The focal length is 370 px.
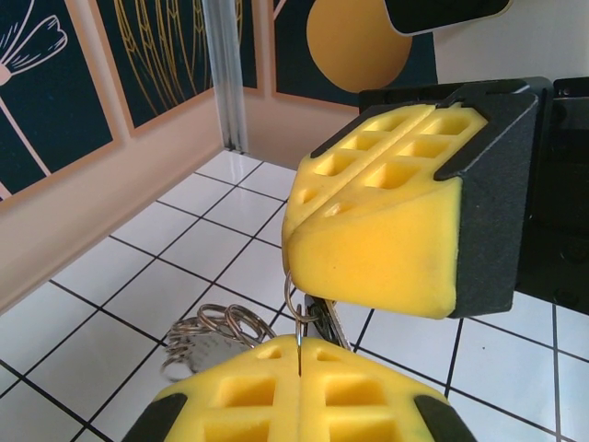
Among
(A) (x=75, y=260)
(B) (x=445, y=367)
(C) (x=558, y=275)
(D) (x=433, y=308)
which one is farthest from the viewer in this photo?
(A) (x=75, y=260)

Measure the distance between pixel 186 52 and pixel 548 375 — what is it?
0.694 metres

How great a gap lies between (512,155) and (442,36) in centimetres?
6.3

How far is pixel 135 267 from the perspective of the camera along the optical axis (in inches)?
19.83

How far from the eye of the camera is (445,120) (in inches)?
3.89

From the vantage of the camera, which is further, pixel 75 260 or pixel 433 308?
pixel 75 260

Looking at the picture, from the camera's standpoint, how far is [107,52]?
50.0cm

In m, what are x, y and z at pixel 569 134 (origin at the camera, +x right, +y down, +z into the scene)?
(0.082, -0.026, 0.107)

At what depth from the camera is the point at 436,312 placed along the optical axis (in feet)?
0.278

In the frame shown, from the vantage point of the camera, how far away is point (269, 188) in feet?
2.126

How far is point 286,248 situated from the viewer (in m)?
0.085

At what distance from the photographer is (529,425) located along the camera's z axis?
0.345 m

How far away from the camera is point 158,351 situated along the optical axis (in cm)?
40.7

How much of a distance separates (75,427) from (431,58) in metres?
0.650

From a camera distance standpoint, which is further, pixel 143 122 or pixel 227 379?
pixel 143 122

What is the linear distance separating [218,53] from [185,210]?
1.031 ft

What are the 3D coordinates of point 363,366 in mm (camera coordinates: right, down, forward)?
(15, 29, 74)

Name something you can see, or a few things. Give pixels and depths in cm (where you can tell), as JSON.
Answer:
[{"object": "keyring", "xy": [213, 328]}, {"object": "aluminium corner post", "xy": [225, 75], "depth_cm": 71.2}, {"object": "dark keys", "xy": [330, 319]}]
